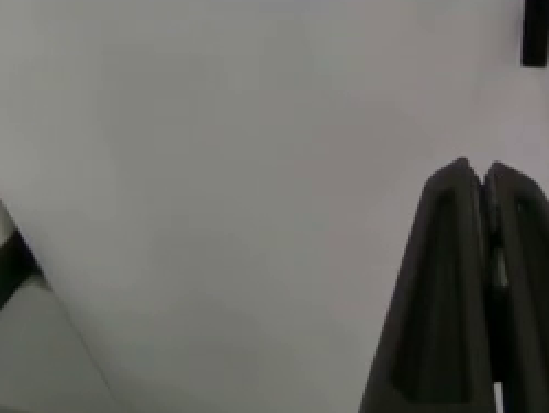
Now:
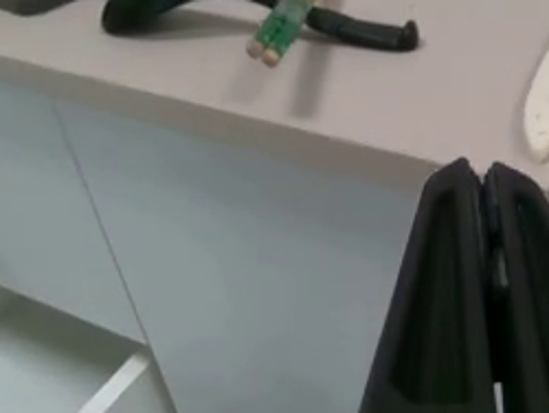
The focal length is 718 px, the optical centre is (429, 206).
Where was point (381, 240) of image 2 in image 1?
out of view
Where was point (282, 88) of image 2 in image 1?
out of view
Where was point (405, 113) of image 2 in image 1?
out of view
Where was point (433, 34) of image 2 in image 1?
out of view
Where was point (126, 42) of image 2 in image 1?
out of view
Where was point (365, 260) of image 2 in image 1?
out of view
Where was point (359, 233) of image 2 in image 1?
out of view
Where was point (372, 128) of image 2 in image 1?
out of view
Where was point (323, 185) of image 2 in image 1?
out of view
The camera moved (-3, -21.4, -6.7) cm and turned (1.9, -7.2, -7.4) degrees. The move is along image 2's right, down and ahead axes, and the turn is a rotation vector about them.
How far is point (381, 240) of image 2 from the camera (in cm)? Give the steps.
In image 1: out of view, so can't triangulate
Estimated depth ≈ 33.7 cm
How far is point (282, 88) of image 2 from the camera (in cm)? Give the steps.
In image 1: out of view, so can't triangulate
Estimated depth ≈ 32.6 cm
